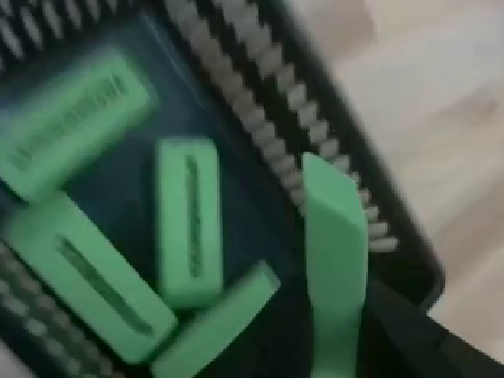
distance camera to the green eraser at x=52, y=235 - 14.6 cm
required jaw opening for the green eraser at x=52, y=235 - 2.2 cm
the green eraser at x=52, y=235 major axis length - 6.1 cm
